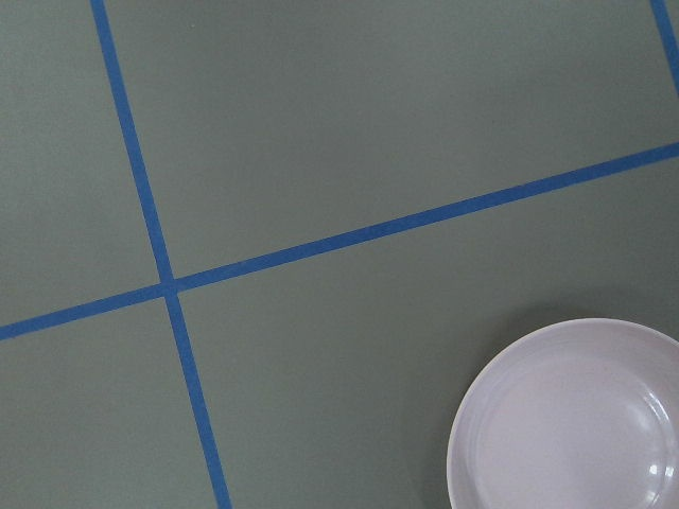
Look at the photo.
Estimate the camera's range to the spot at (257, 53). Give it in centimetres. 37.1 centimetres, roughly.
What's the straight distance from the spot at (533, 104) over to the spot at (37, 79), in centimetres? Somewhere around 37.5 centimetres.
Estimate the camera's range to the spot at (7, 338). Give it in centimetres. Its depth is about 37.1 centimetres.
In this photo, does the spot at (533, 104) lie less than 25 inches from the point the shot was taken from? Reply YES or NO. YES
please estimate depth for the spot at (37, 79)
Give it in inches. About 14.8 inches.
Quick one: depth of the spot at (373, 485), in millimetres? 357 millimetres from the camera.
